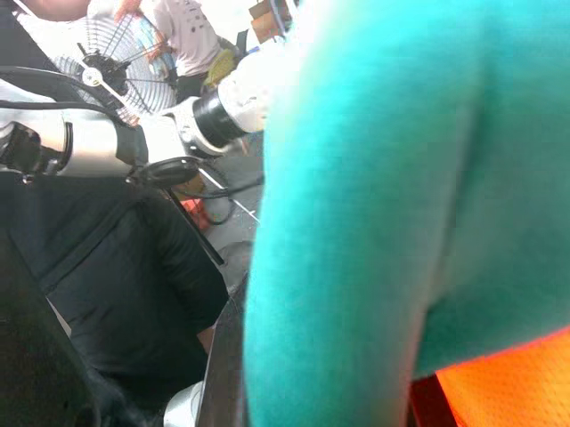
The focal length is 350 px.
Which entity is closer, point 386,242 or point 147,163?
point 386,242

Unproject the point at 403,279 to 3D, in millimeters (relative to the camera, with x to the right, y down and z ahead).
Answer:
(22, 12, 62)

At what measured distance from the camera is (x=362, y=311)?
61 millimetres

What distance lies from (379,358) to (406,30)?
5.7cm

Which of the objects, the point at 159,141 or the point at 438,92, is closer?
the point at 438,92

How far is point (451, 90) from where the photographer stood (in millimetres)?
60

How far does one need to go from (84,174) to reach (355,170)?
13.28 inches

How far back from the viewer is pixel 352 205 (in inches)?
2.40

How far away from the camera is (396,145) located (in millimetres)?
60

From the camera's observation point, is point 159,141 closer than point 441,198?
No

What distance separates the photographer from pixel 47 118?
11.76 inches

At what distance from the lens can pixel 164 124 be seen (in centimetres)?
35.1

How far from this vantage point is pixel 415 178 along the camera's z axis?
61mm

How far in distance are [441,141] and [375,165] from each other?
0.040ft

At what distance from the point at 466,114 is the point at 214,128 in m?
0.298

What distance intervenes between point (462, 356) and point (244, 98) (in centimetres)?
28.1

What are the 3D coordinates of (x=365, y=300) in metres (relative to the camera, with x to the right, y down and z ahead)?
(0.015, 0.015, 0.061)

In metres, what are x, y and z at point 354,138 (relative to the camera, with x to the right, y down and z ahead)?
(0.013, -0.013, 0.061)

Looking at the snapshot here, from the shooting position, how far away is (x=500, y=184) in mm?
64

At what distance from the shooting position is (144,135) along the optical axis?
34.8 centimetres

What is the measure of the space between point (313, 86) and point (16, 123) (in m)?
0.311
